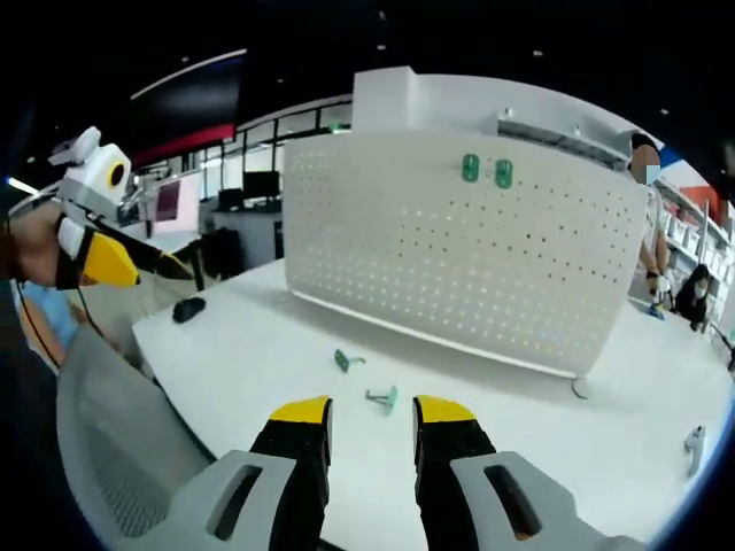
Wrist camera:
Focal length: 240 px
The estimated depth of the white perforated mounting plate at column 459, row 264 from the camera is 37.7 centimetres.
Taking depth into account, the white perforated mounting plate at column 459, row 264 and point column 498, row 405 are 23.4 centimetres apart.
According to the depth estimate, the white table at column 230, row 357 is 35.9 centimetres from the camera.
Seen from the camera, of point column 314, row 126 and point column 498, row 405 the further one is point column 314, row 126.
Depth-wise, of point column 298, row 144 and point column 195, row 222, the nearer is point column 298, row 144.
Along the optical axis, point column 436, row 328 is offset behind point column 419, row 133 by 10.7 centimetres.
